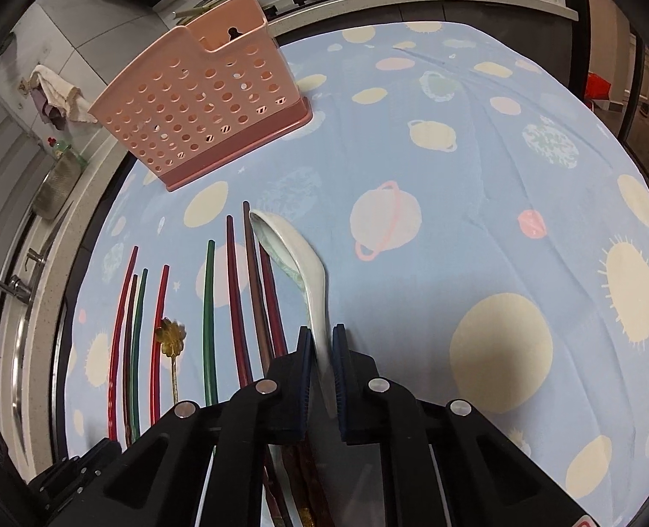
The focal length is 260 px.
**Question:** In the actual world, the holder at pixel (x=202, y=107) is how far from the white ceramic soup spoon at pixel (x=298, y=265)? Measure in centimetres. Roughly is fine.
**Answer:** 17

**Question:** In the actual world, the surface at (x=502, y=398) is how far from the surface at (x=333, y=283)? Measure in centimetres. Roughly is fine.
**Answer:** 10

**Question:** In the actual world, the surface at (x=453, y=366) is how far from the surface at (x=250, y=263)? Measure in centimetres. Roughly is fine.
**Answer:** 13

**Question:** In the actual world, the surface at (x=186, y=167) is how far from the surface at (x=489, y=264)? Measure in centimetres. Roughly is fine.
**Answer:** 27

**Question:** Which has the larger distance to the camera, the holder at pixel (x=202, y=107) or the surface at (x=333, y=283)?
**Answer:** holder at pixel (x=202, y=107)

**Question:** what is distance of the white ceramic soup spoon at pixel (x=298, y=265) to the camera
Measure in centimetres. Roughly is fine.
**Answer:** 14

